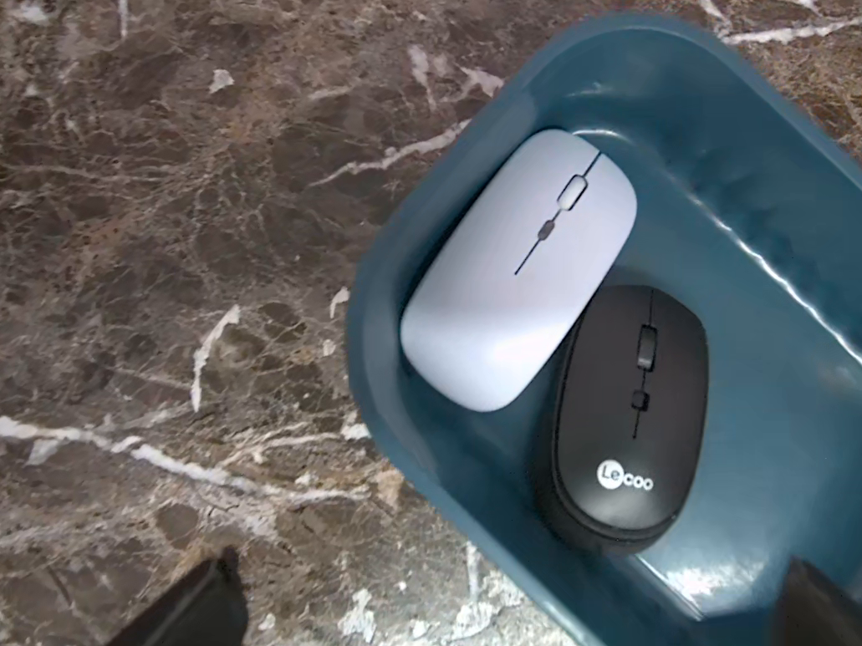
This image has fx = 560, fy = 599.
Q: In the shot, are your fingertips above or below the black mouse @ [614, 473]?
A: Below
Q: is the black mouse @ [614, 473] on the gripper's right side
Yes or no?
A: Yes
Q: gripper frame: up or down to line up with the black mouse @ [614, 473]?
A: Down
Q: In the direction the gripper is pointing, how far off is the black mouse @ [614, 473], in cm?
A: 8.8 centimetres
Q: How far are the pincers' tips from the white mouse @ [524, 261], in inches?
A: 5.1 inches
